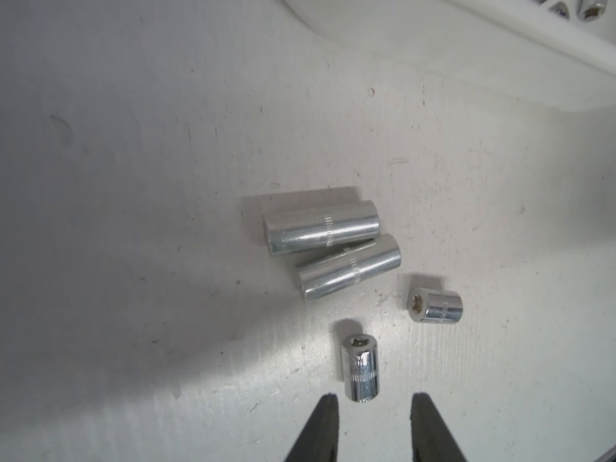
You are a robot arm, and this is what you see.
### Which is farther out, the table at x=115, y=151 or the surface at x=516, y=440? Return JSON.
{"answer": "surface at x=516, y=440"}

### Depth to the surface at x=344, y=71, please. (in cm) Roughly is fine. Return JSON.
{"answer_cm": 12}

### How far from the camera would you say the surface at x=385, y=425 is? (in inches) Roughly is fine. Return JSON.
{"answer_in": 6}

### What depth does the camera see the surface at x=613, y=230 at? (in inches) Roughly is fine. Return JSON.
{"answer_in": 8}

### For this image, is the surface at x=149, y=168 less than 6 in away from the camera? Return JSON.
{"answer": true}

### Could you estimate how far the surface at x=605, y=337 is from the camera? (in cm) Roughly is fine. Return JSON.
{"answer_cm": 21}

